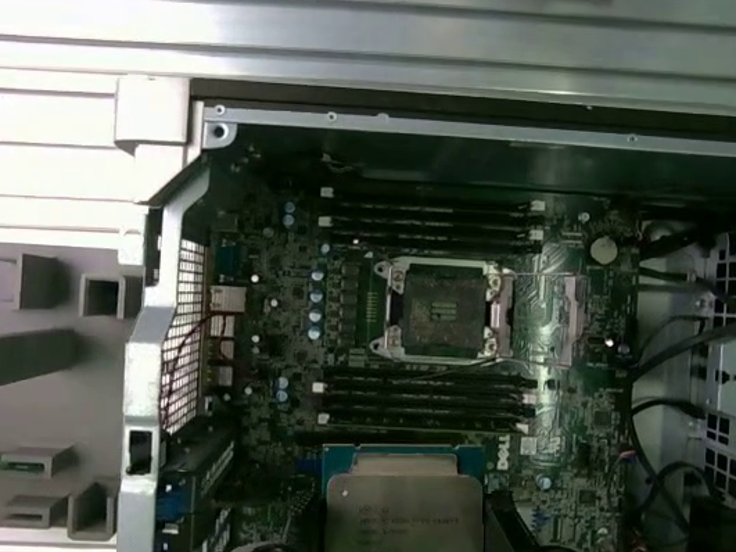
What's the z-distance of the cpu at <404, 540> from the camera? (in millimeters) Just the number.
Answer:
145
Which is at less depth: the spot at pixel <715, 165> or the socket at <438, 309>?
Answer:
spot at pixel <715, 165>
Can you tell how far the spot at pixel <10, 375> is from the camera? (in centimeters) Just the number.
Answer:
32.8
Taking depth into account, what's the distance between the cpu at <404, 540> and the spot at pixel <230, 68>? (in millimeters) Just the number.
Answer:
372
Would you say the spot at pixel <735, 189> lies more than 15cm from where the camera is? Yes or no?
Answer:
Yes.
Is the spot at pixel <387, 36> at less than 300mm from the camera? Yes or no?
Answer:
No.
